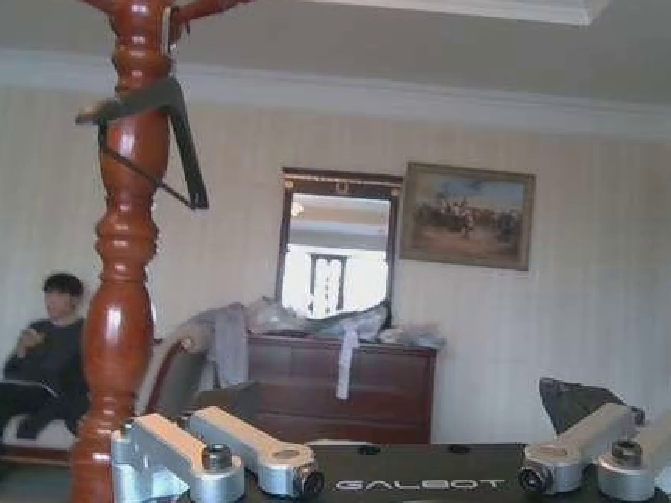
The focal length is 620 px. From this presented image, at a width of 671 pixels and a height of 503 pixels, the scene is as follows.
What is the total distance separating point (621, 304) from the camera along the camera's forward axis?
3.738 meters

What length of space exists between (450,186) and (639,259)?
1.280 meters

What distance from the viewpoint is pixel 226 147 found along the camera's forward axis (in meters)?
3.906

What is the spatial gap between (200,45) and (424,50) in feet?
4.285

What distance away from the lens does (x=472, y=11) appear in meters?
2.924

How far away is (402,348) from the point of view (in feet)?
10.712

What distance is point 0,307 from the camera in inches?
150.44

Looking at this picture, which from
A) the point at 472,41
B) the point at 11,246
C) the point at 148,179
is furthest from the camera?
the point at 11,246

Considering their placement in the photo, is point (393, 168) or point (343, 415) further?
point (393, 168)

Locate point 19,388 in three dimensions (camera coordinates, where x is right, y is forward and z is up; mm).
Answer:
(-1577, 3136, -686)

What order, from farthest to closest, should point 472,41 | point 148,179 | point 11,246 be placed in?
point 11,246, point 472,41, point 148,179

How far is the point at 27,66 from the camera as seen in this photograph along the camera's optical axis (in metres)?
4.005

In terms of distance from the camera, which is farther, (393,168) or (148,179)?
(393,168)

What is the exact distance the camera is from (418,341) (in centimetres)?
327.4

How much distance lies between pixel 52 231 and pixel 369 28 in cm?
229.3

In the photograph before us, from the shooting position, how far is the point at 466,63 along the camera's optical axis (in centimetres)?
349.3

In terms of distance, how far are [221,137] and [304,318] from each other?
132.2 cm

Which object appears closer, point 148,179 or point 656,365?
point 148,179

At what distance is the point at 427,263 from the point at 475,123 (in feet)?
3.143

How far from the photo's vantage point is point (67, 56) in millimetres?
3979

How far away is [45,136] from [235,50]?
4.446 feet

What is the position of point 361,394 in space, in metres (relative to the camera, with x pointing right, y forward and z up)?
(0.144, 3.238, -0.757)

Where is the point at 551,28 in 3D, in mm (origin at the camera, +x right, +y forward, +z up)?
(1082, 2993, 1112)
